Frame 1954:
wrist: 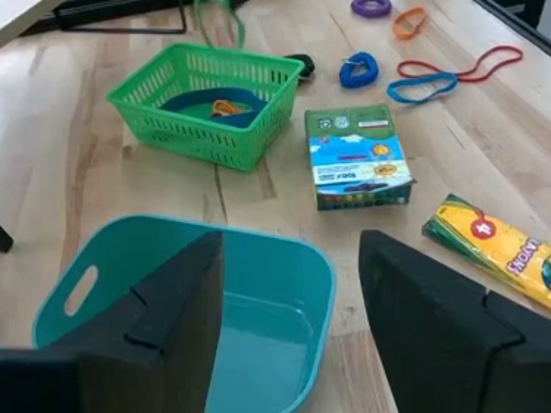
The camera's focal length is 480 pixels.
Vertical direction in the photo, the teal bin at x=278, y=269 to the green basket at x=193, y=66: up.
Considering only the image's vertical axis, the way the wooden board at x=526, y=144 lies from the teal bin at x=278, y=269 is up.
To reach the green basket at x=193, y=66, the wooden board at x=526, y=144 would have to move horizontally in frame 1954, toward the left.
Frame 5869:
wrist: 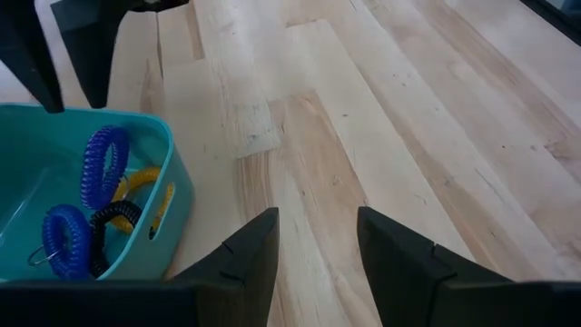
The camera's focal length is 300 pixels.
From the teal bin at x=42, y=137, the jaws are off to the right as seen in the photo.
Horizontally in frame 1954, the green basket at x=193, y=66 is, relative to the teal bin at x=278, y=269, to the left.
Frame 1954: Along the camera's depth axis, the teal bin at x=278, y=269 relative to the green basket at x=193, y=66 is closer.
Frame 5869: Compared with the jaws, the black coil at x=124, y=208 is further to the left in the image.
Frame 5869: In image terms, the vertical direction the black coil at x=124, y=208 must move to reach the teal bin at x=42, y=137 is up.
